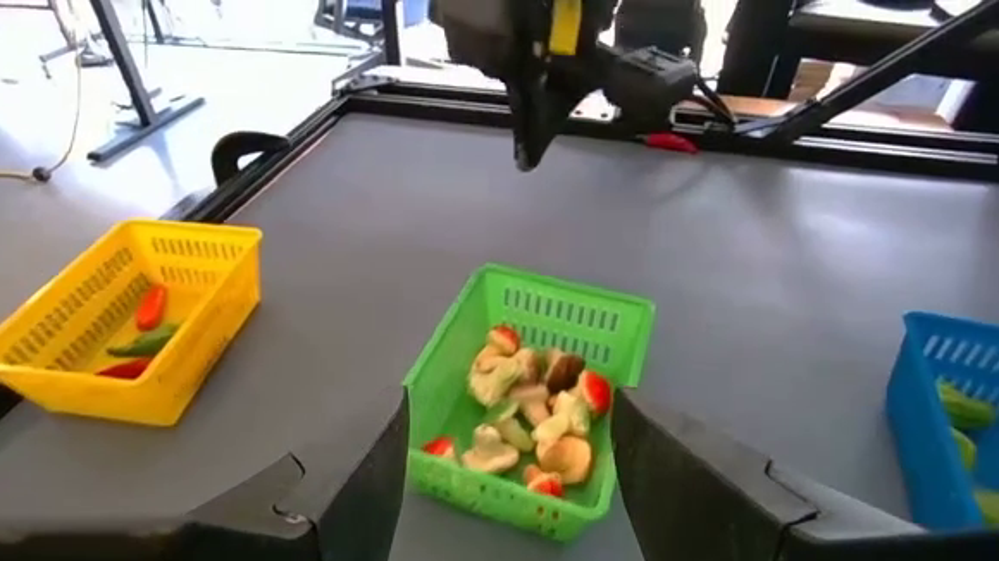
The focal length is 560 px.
Q: If this image were rotated 180 degrees, which side of the gripper would the red chili located at x=154, y=303 be on, right or left?
A: right
Q: Would taping a card over the right half of the image leave the red chili located at x=154, y=303 mostly uncovered?
A: yes
